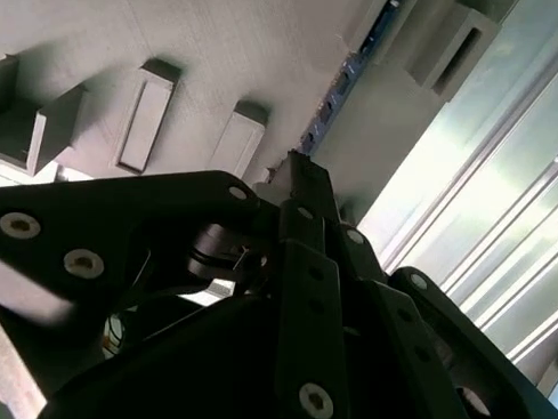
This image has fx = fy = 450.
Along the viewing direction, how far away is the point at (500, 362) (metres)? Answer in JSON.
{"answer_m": 0.104}
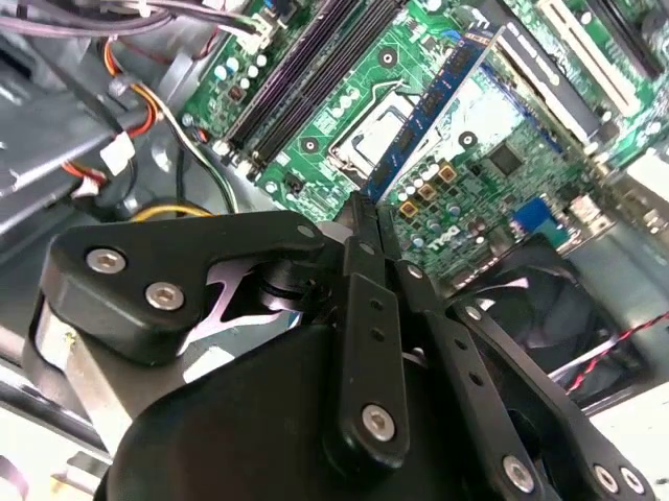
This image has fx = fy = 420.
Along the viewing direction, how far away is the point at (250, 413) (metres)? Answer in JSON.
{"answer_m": 0.064}
